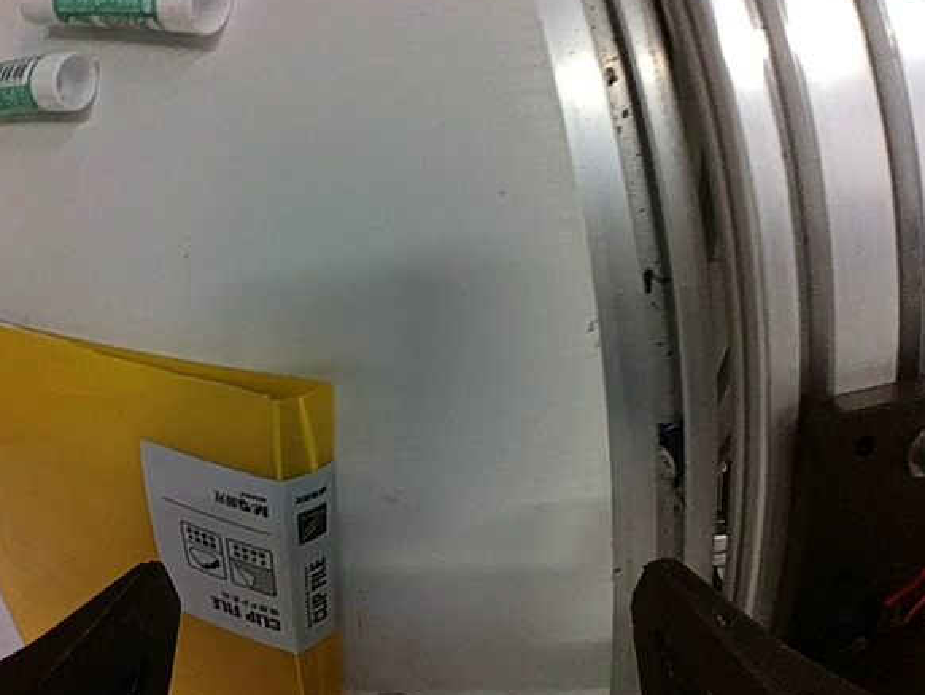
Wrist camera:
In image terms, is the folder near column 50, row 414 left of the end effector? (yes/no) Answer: Yes
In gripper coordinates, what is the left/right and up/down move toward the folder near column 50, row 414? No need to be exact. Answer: 14 cm to the left, then 2 cm down
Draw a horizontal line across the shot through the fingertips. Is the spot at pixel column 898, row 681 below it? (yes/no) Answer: Yes
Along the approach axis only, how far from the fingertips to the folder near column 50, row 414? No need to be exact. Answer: Around 9 cm
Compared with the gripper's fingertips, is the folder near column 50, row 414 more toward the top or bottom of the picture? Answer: Top
